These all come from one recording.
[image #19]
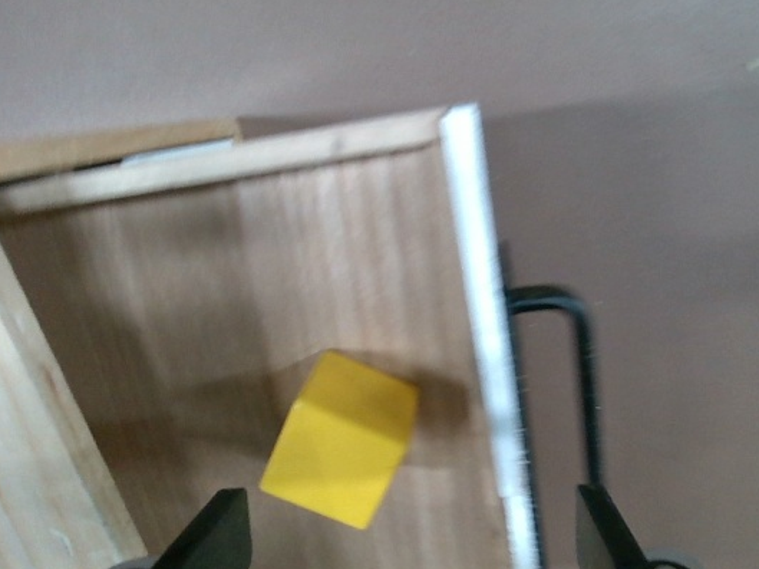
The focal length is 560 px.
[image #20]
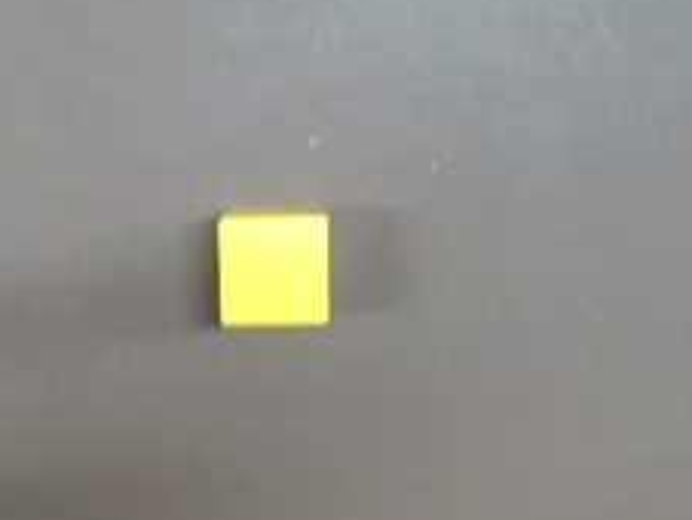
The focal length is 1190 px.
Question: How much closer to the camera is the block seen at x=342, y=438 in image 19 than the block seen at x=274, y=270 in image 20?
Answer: 34.3 cm

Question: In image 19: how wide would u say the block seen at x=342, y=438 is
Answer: 4.3 cm

